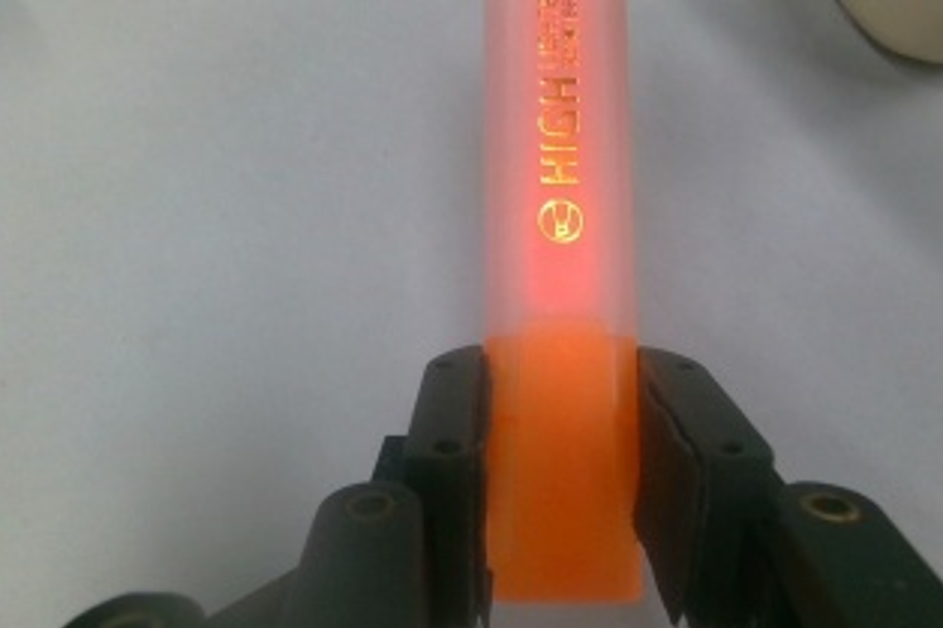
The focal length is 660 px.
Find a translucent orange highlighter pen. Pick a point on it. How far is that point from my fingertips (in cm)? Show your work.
Where the fingertips would meet: pixel (552, 397), depth ≈ 11.2 cm
Translucent orange highlighter pen: pixel (557, 184), depth ≈ 8.5 cm
Ahead = object depth − fingertip depth = 8.5 − 11.2 = -2.7 cm
Right of the fingertips ≈ -0.1 cm
Down from the fingertips ≈ -2.9 cm
Straight-line distance = √(ahead² + right² + down²) = √((-2.7)² + (-0.1)² + (-2.9)²) = 4.0 cm
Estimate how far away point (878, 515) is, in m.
0.066
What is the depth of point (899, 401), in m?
0.133
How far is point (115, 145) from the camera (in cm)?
16.6
